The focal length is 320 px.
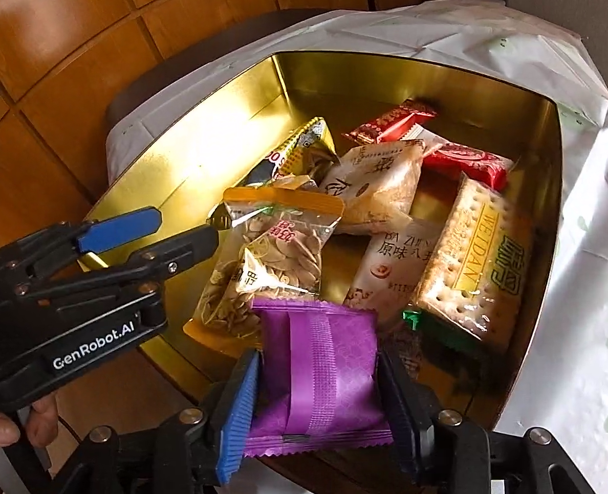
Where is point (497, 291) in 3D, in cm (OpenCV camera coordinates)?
(8.2, 1.8, 11.5)

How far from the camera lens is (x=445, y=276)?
11.8 cm

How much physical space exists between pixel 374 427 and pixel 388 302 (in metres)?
0.06

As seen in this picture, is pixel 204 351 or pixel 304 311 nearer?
pixel 304 311

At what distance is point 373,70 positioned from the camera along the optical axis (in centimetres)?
24.8

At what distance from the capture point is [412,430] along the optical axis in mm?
67

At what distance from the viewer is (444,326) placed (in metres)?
0.11

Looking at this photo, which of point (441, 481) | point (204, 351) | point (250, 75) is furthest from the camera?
point (250, 75)

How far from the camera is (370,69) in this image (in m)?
0.25

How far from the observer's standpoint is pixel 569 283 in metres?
0.14

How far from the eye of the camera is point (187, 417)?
2.83 inches

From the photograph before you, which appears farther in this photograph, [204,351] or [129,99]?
[129,99]

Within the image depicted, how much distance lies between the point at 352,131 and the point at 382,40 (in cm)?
24.3

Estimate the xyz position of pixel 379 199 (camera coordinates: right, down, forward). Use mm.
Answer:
(36, -23, 147)

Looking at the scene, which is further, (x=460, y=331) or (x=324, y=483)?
(x=460, y=331)

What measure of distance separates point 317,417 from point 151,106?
510mm

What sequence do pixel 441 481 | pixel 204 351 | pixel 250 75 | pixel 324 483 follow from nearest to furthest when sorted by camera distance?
pixel 441 481
pixel 324 483
pixel 204 351
pixel 250 75

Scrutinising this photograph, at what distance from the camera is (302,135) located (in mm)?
205

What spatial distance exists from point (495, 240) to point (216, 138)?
251mm

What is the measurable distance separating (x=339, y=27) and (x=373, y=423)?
0.56 meters

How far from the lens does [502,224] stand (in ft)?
0.44

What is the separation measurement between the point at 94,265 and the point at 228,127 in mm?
181

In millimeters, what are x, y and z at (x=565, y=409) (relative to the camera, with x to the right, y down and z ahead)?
(131, 79, 101)
